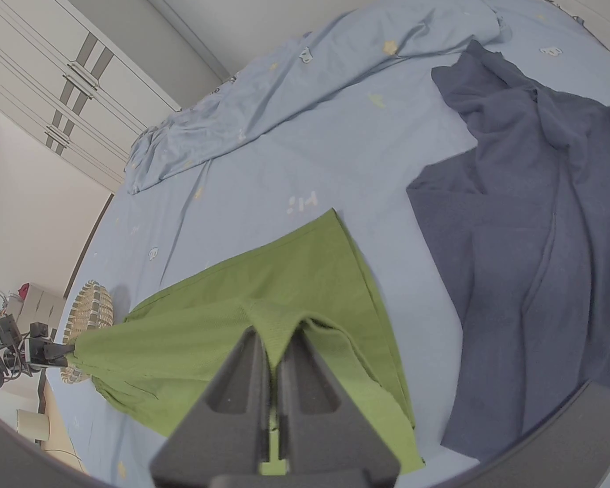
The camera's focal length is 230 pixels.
the point at 222,255 camera depth ... 15 inches
viewer distance to the point at 220,265 ... 14 inches
the point at 436,133 depth value ... 11 inches
greater camera distance (the point at 261,170, the point at 219,46) ... The point at 219,46
camera-to-point at 118,79 distance ... 29 inches
the point at 353,255 z distance from camera ... 10 inches
dist the point at 436,133 to the point at 220,265 ... 15 inches
dist the point at 219,46 to the point at 261,170 ... 53 inches
